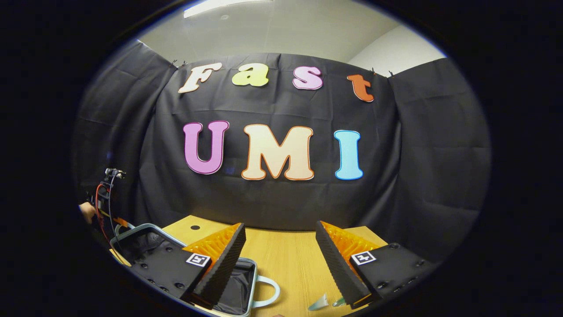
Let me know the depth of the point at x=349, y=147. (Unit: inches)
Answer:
29.9in
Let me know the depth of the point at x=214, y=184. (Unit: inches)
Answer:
26.1in
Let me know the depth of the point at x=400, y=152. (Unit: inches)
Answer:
30.8in
